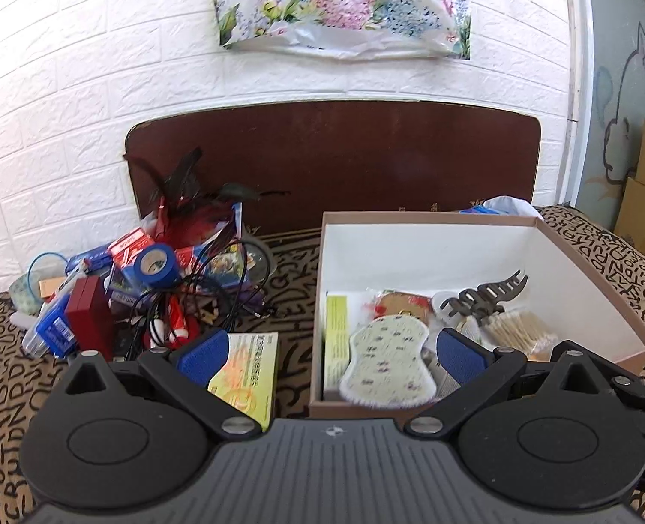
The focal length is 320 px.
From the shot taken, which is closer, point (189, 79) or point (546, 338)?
point (546, 338)

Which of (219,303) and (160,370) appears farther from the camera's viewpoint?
(219,303)

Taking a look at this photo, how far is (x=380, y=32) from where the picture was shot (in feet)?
1.363

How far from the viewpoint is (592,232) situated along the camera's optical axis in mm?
554

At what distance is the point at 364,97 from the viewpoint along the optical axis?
50.2 centimetres

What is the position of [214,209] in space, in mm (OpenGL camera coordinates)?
(-127, 61, -356)

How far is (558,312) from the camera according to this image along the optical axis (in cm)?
32.0

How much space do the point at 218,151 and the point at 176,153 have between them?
68 mm

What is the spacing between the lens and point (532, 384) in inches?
3.04

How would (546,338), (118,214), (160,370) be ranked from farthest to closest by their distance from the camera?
(118,214) > (546,338) > (160,370)

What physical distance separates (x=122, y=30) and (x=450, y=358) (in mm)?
582

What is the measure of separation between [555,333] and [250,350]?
1.225 feet

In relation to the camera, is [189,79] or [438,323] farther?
[189,79]

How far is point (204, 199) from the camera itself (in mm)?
348

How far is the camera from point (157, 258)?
0.347m

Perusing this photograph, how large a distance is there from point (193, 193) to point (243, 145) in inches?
4.37

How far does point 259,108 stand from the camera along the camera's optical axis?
1.460ft

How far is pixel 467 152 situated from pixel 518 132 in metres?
0.162

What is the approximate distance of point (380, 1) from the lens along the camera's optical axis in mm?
374

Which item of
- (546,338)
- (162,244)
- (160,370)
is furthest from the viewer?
(162,244)

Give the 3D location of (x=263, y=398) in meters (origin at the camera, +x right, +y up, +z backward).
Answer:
(-0.055, -0.125, -0.272)

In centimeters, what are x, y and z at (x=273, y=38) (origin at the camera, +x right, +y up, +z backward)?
(-7.4, 32.5, -37.9)
